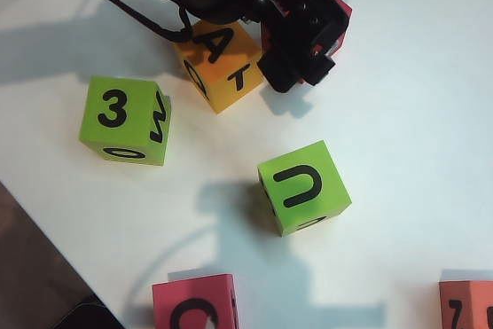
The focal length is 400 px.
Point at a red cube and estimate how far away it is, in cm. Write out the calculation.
Location: (184, 301)
Edges: (155, 323), (236, 313)
Apparent span = √((236 − 155)² + (323 − 313)²) = 82 px
Physical span ≈ 5.3 cm
Depth = focal length × physical span ÷ apparent span = 400 × 5.3 ÷ 82 = 25.9 cm
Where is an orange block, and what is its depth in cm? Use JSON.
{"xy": [488, 315], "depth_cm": 26.1}
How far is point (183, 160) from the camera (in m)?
0.341
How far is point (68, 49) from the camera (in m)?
0.366
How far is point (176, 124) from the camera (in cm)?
34.9
